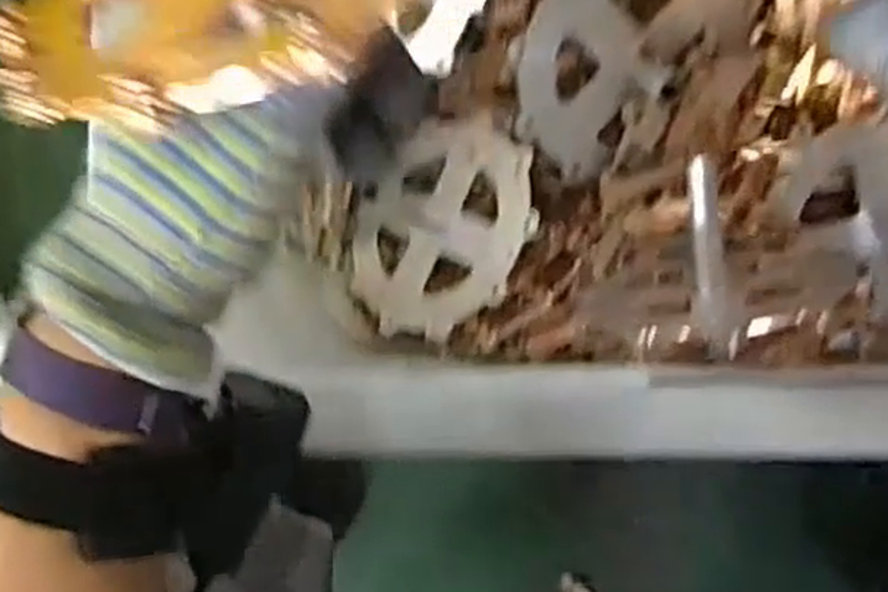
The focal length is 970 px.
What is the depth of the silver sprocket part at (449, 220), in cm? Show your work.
Opposite edges: (439, 122), (439, 343)
True size ≈ 13.7 cm
Size in pixels = 343 - 122 = 221 px
Distance from the camera = focal length * true size / size in pixels = 970 * 13.7 / 221 = 60.1 cm
